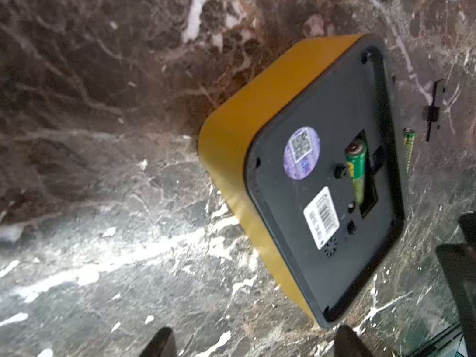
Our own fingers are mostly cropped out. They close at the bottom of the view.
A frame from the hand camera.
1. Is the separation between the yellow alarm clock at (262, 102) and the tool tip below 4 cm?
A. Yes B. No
B
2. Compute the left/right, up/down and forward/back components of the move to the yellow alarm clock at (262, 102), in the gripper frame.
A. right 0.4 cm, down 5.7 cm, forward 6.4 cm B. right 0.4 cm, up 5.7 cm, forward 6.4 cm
B
